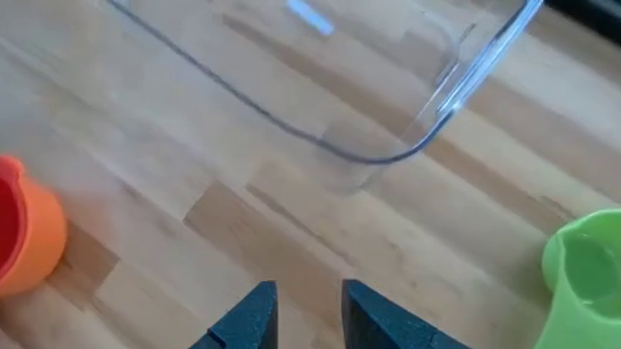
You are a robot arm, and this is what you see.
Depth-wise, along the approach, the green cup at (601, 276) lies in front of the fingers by 135mm.
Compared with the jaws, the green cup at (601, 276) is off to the right.
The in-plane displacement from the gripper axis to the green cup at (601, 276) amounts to 199mm right and 65mm down.
